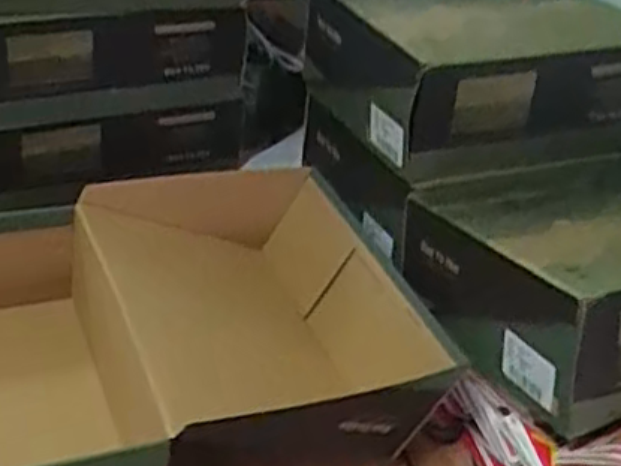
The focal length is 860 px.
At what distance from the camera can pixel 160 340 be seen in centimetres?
91.9

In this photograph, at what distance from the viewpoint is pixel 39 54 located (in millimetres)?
915

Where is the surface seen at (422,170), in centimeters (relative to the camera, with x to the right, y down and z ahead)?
(11.6, -6.5, 89.6)

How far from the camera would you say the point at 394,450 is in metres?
0.830

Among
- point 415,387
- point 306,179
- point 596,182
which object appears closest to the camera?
point 415,387

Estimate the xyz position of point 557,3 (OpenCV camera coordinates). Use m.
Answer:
(0.290, -0.269, 1.017)

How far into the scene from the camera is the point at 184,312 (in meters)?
0.940

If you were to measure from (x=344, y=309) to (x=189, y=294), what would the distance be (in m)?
0.172

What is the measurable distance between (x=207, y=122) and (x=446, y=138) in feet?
1.139

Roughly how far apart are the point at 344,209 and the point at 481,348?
0.265 m

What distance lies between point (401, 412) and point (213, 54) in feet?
1.627

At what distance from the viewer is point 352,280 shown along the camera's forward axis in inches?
37.65

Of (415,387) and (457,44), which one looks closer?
(415,387)

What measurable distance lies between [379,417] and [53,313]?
0.391 meters

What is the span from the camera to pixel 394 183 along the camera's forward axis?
91.5 cm

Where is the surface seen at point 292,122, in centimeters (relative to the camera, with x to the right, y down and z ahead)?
(-2.5, -15.5, 119.9)

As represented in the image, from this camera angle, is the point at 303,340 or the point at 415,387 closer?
the point at 415,387

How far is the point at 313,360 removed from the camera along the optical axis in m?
0.959

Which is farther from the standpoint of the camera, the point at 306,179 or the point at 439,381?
the point at 306,179

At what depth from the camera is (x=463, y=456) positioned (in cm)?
87.9

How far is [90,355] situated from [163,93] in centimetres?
32.8

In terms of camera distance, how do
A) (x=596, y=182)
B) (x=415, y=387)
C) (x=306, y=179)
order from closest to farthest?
(x=415, y=387), (x=596, y=182), (x=306, y=179)

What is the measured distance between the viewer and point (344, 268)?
0.956m
